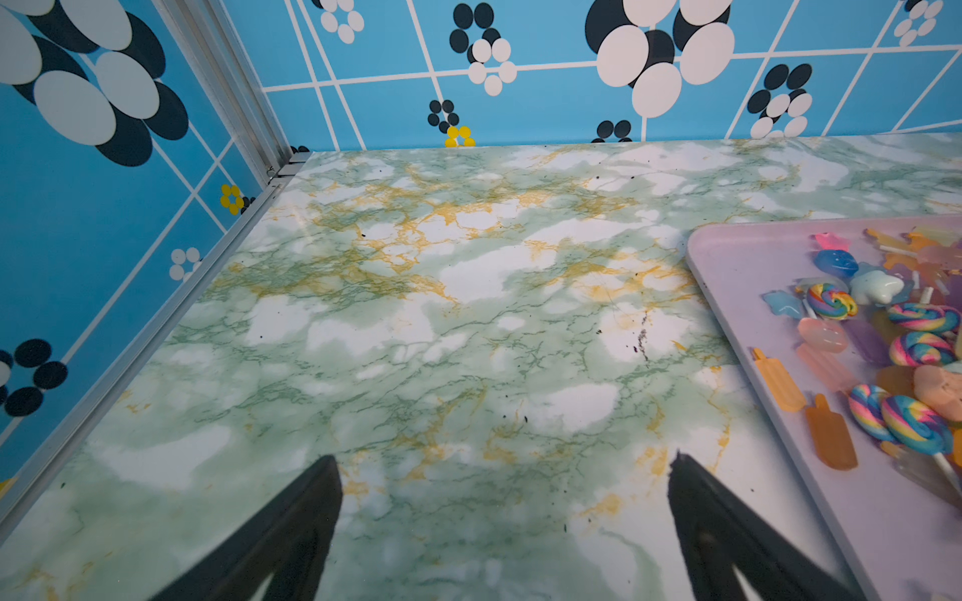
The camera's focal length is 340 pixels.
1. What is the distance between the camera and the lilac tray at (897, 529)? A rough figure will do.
6 in
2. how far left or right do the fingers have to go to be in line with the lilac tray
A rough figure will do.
7 in right
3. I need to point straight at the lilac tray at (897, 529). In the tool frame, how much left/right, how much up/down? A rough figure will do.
7 in right / 3 in down
